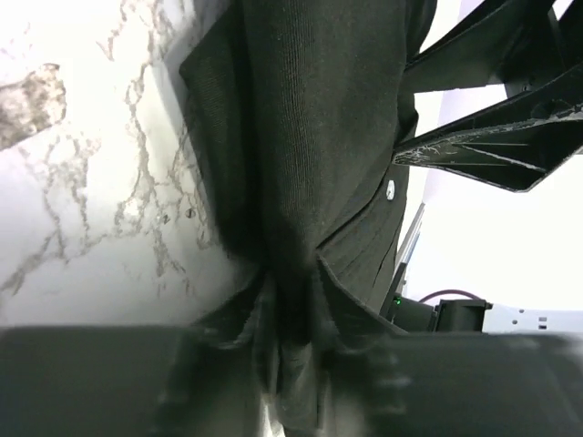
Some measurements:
Between point (388, 97) and point (516, 299), how much farther out is the latter? Answer in millimeters. A rough figure will do. Digits only. Answer: 536
Between point (265, 94) and point (496, 115), how much farther out is the latter? Answer in millimeters. A rough figure will do. Digits only. Answer: 77
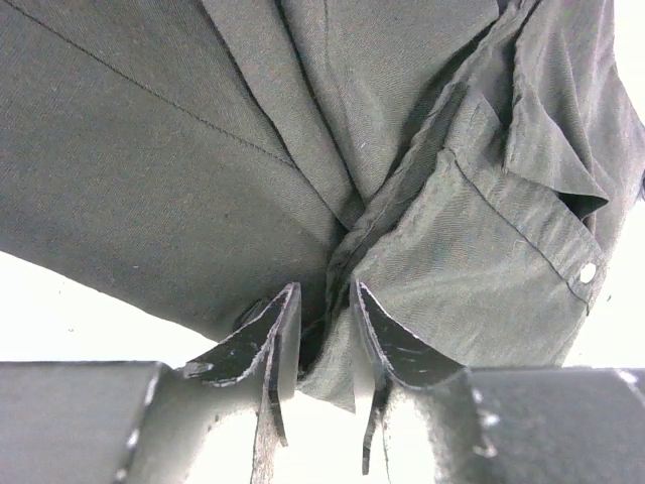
Between point (496, 383) and point (318, 467), how much farther out is the latter? Answer in millimeters. A rough figure will do. Digits only. Answer: 170
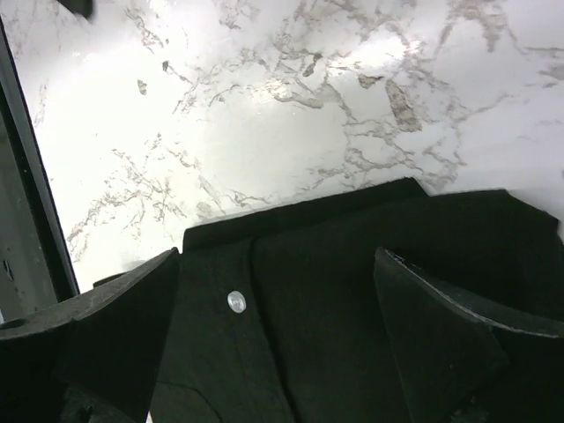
Between point (391, 41) and point (179, 217), how much farther out is the latter? Answer in millimeters. A rough figure will do. Digits only. Answer: 82
